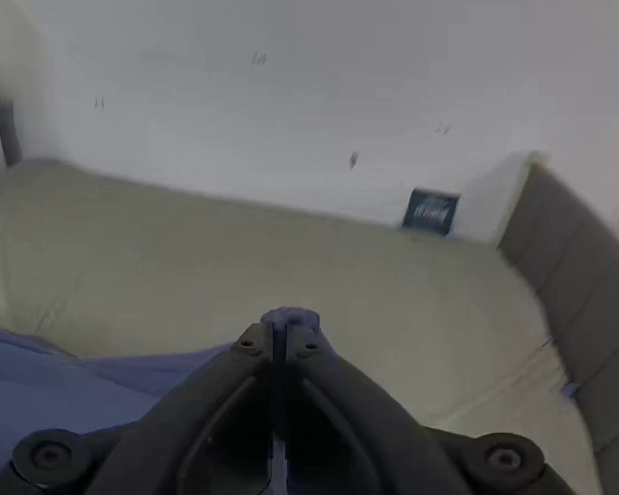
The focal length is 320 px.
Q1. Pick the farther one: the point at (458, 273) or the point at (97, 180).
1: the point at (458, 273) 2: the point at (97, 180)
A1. 2

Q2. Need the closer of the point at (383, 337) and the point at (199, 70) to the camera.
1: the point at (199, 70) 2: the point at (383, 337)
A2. 2

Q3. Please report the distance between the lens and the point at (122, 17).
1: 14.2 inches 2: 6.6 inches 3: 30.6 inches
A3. 3

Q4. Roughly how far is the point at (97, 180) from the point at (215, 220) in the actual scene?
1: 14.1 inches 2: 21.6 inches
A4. 2

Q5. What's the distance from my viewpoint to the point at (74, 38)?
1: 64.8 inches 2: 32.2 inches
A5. 2

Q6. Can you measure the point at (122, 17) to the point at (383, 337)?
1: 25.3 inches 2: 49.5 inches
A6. 2

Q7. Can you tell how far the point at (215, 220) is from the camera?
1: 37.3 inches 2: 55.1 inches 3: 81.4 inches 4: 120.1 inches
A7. 1

